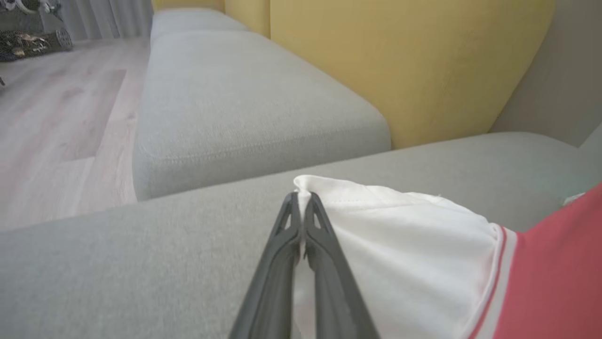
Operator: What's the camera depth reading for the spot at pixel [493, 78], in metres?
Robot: 0.495 m
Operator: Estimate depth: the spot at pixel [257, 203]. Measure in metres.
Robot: 0.260 m
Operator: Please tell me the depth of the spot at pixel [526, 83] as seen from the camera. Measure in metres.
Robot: 0.565 m
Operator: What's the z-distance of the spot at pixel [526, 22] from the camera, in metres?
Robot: 0.430 m
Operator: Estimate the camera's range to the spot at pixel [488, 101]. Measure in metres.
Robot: 0.544 m
